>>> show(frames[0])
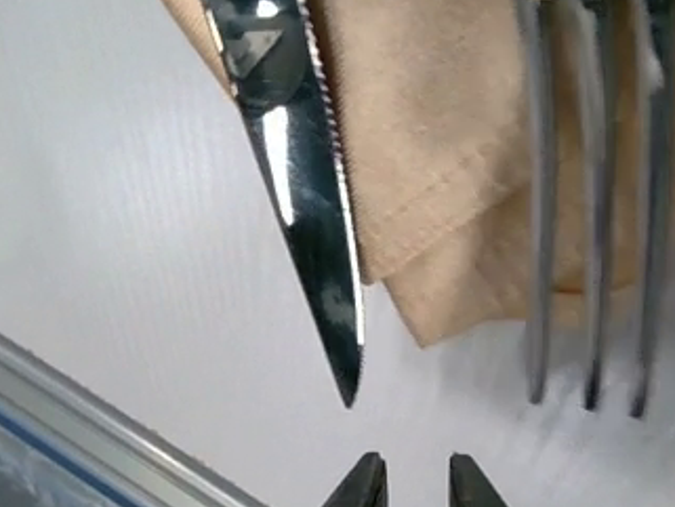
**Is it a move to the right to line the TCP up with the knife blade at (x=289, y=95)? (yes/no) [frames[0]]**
No

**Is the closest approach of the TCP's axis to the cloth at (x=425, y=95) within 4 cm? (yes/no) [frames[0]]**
No

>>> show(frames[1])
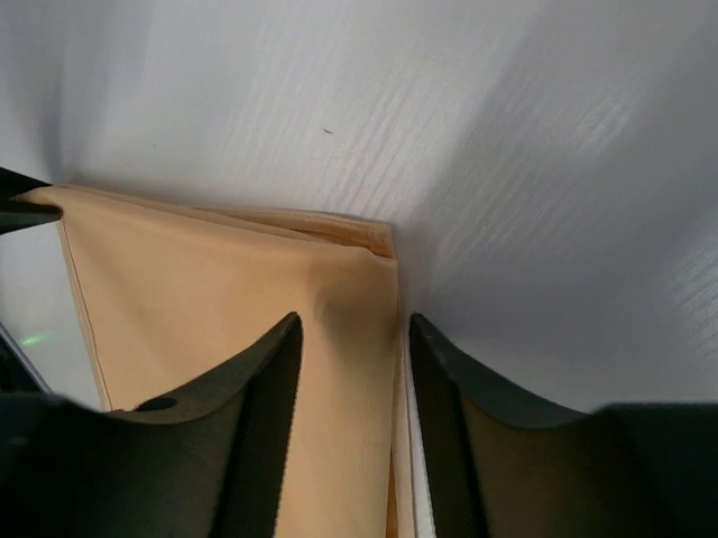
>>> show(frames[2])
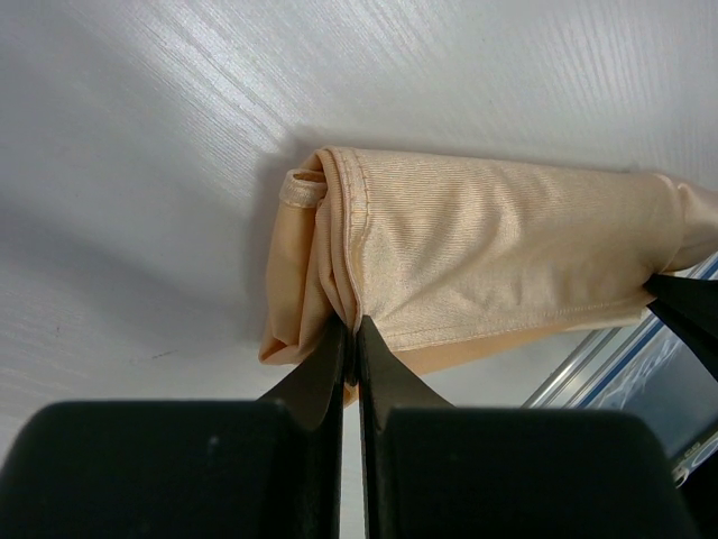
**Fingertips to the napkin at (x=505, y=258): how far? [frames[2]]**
7.0 cm

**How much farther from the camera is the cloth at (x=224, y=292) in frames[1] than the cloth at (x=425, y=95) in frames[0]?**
9.4 cm

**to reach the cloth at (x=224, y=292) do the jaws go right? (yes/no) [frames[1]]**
No

